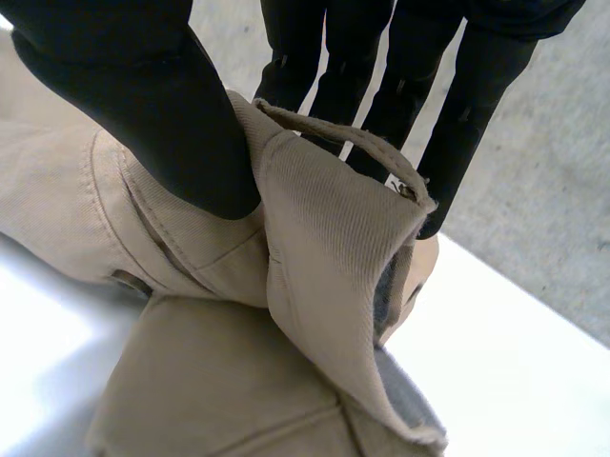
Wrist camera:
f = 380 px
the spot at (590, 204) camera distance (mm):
473
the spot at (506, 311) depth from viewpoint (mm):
446
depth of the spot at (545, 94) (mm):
470
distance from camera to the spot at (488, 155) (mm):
511
